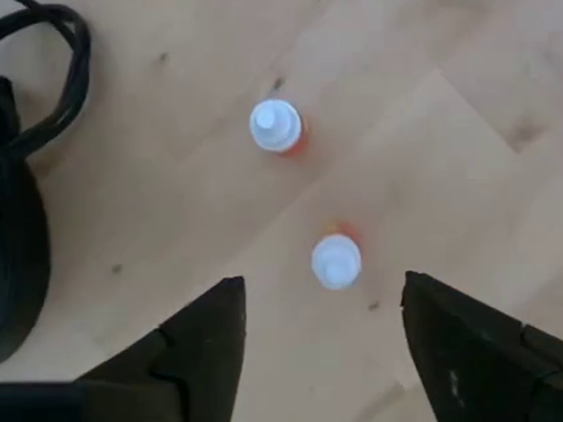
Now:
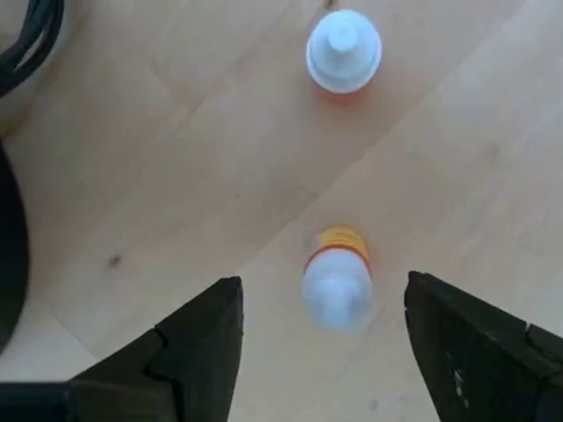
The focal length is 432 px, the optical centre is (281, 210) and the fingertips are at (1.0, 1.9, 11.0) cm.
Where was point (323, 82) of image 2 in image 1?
[262, 145]
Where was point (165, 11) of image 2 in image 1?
[162, 89]
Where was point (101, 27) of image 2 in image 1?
[116, 100]
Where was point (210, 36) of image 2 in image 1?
[194, 107]
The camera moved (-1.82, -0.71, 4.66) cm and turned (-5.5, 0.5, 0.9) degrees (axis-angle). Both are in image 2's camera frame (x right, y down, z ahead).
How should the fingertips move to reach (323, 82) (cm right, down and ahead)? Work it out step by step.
Same point in image 1: (262, 145)
Lens distortion: small
With the camera's turn undone = (262, 145) rotated by (5.5, -0.5, -0.9) degrees = (256, 102)
Parallax in x = 256 − 323 = -67 px
Pixels from centre = 256 − 281 = -25 px
Depth = (focal length × move right − pixels from centre × move ahead) ÷ parallax = (432 × (-1.82) − (-25) × 4.66) ÷ (-67) = (-786.24 − (-116.5)) ÷ (-67) = -669.74 ÷ (-67) = 10.0 cm
Right of the camera = (x − centre x) × depth ÷ focal length = (323 − 281) × 10.0 ÷ 432 = 1.0 cm
Down from the camera = (y − centre y) × depth ÷ focal length = (82 − 210) × 10.0 ÷ 432 = -3.0 cm
Offset = (right, down, depth) − fingertips = (1.0, -3.0, 10.0) − (1.0, 1.9, 11.0) = (0.0, -4.9, -1.0) cm
Between the fingers? no
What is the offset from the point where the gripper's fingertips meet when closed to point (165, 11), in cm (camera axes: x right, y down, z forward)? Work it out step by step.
Same point in image 1: (162, 89)
Lens distortion: small
With the camera's turn undone = (162, 89) rotated by (5.5, -0.5, -0.9) degrees = (152, 45)
Parallax in y = 45 − 11 = 34 px
Pixels from centre = 45 − 210 = -165 px
Depth = (focal length × move down − pixels from centre × move ahead) ÷ parallax = (432 × (-0.71) − (-165) × 4.66) ÷ 34 = (-306.72 − (-768.9)) ÷ 34 = 462.18 ÷ 34 = 13.6 cm
Right of the camera = (x − centre x) × depth ÷ focal length = (165 − 281) × 13.6 ÷ 432 = -3.7 cm
Down from the camera = (y − centre y) × depth ÷ focal length = (11 − 210) × 13.6 ÷ 432 = -6.3 cm
Offset = (right, down, depth) − fingertips = (-3.7, -6.3, 13.6) − (1.0, 1.9, 11.0) = (-4.7, -8.2, 2.6) cm
Between the fingers? no
